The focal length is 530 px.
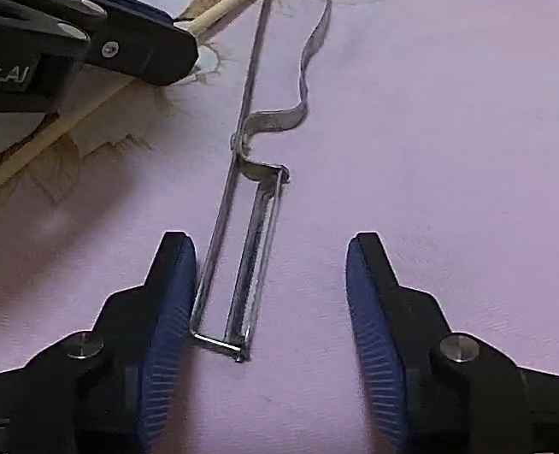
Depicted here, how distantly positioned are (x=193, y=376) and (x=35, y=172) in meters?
0.074

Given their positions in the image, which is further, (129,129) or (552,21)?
(552,21)

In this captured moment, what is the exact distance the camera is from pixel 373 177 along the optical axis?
0.146 m

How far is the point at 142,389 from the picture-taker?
0.078m

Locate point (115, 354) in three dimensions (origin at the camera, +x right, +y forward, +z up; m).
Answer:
(-0.027, 0.084, -0.022)

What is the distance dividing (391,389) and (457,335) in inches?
0.57

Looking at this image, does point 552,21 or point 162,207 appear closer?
point 162,207

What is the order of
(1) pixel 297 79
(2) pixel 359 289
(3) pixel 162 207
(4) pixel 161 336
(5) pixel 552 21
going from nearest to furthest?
(4) pixel 161 336, (2) pixel 359 289, (3) pixel 162 207, (1) pixel 297 79, (5) pixel 552 21

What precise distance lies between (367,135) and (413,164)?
16 millimetres

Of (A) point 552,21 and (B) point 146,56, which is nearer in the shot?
(B) point 146,56

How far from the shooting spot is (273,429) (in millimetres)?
112

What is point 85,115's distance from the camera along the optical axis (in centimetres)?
15.1

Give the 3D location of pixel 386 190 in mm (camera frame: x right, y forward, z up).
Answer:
(30, 144, 10)

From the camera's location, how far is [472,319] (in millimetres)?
125

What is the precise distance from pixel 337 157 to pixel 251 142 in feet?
0.082

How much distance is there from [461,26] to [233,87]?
92 mm

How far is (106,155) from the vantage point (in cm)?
14.5

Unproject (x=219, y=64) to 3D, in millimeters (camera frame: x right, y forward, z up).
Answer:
(-20, 165, 53)

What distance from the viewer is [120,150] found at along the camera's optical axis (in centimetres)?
14.6

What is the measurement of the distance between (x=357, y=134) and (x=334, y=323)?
0.059 meters

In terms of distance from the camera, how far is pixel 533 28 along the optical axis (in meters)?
0.182

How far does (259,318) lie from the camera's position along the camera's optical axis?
125mm

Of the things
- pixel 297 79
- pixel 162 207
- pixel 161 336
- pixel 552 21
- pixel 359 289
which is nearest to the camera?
pixel 161 336
